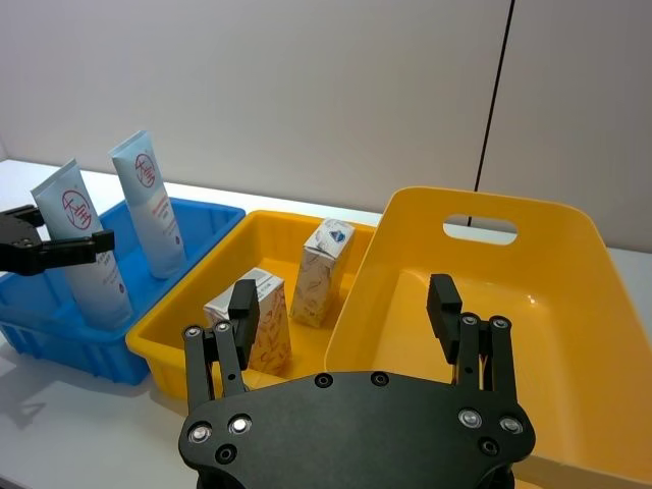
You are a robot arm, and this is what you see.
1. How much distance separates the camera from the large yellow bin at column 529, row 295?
In camera coordinates, the large yellow bin at column 529, row 295 has a depth of 43.7 centimetres.
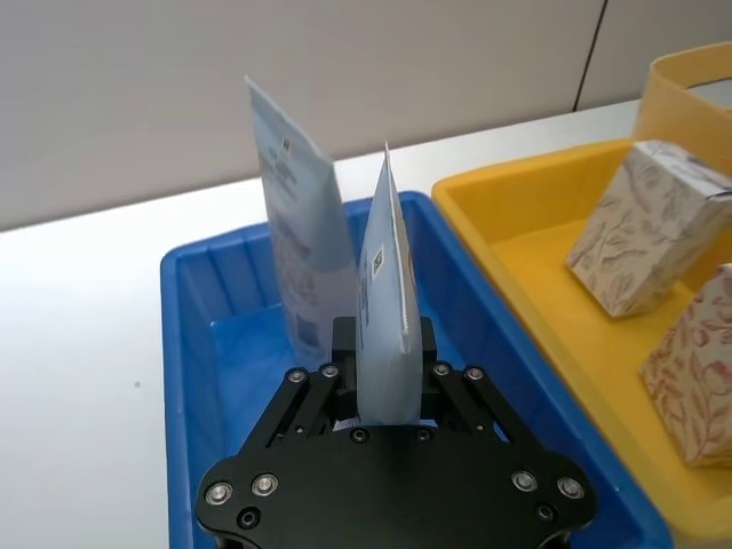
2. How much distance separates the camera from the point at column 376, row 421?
In camera coordinates, the point at column 376, row 421 has a depth of 14.0 centimetres.
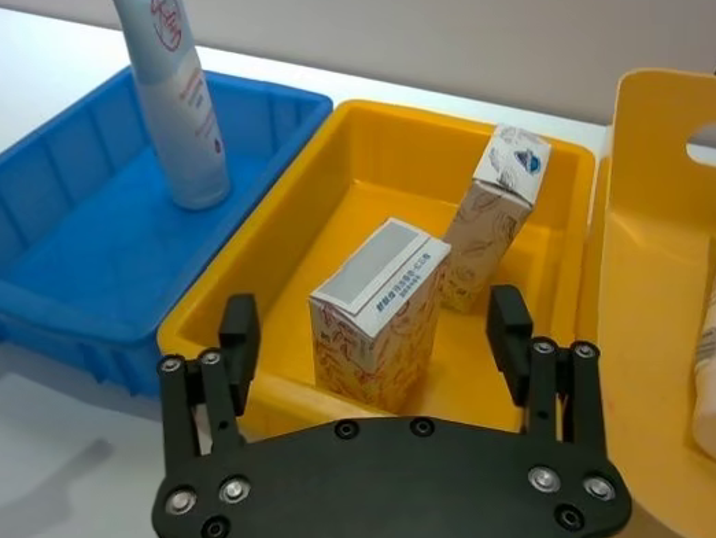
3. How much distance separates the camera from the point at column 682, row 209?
In camera coordinates, the point at column 682, row 209 has a depth of 37.3 centimetres.
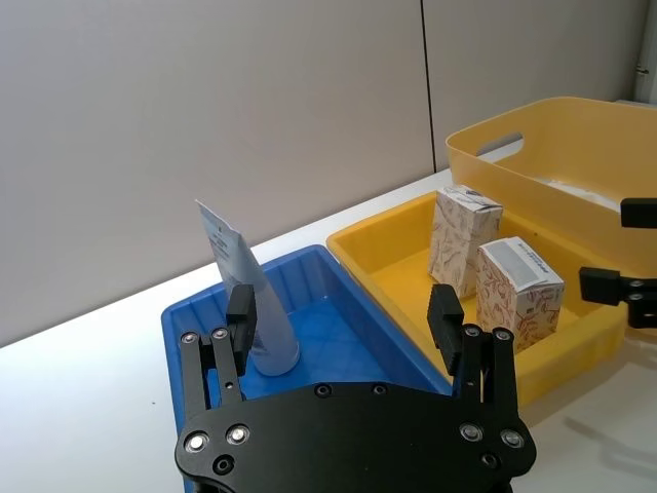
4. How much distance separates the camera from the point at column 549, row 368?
In camera coordinates, the point at column 549, row 368 has a depth of 26.8 centimetres.
